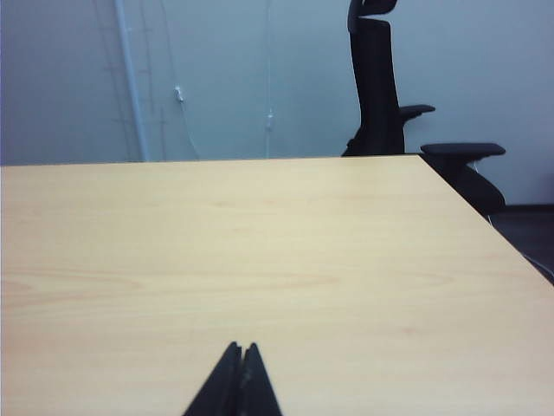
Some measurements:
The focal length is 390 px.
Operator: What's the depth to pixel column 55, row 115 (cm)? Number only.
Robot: 181.4
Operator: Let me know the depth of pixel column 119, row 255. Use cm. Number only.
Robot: 44.0
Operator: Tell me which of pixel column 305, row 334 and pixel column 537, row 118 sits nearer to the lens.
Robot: pixel column 305, row 334
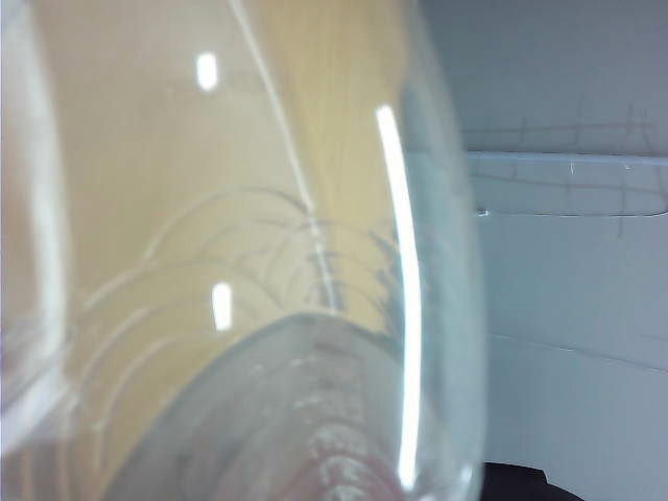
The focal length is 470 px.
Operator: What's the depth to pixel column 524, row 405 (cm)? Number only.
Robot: 159.7
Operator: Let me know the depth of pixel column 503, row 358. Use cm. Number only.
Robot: 161.6
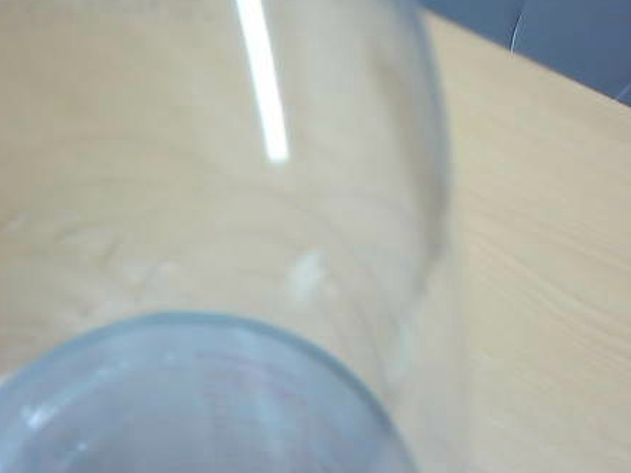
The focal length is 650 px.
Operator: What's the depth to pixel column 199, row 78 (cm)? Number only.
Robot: 37.8
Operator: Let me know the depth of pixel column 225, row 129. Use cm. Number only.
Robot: 35.5
